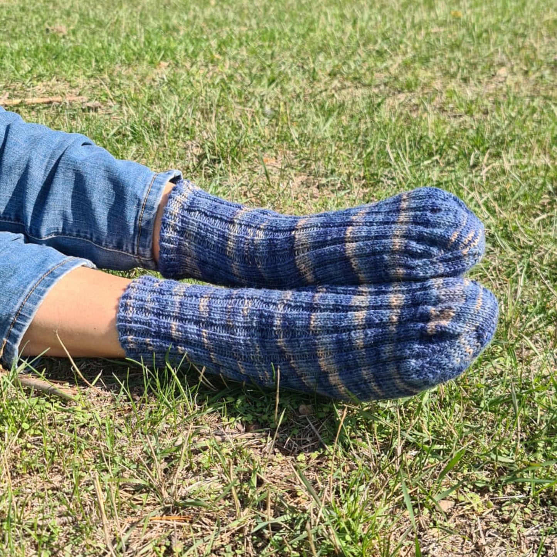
From this photo, how wide is the knitted sock at pixel (x=315, y=332) (cm)? Answer: 9.1 centimeters
How much does the knitted sock at pixel (x=315, y=332) measure along its longest side (cm)? Answer: 33.0 centimeters
